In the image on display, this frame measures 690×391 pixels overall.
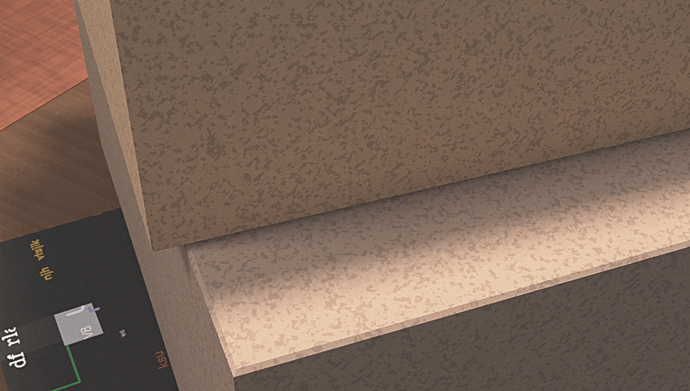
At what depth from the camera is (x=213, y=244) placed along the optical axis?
7.20 inches

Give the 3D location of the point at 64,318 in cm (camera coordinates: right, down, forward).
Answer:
(-8.2, 3.6, 30.1)

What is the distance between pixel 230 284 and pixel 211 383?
0.096 feet

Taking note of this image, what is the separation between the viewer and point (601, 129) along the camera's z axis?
0.20 metres

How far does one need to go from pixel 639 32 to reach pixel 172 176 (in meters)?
0.09

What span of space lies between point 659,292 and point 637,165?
26 mm

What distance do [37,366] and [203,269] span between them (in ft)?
0.43

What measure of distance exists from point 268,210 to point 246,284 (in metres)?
0.01

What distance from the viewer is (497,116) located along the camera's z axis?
0.19m

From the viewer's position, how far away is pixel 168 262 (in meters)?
0.22

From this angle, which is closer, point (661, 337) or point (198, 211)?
point (198, 211)

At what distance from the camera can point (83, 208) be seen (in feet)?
1.16

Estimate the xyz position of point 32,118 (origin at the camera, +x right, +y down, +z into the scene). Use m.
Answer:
(-0.120, -0.030, 0.395)

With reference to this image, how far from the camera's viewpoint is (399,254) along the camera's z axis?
0.18m

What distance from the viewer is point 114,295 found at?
1.010ft

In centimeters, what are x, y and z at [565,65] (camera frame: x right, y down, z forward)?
(4.0, -2.3, 18.5)

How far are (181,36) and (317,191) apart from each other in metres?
0.04

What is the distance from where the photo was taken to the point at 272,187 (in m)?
0.18

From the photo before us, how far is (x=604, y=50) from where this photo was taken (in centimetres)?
18.6
